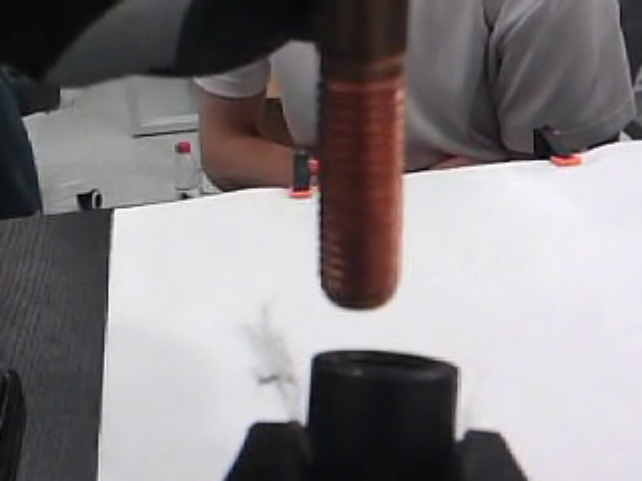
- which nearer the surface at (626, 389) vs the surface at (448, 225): The surface at (626, 389).
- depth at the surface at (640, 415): 43.8 centimetres.
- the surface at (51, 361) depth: 52.5 centimetres.
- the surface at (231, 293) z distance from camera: 57.7 centimetres.
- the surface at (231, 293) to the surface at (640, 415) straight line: 24.7 centimetres.
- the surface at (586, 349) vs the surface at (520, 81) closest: The surface at (586, 349).
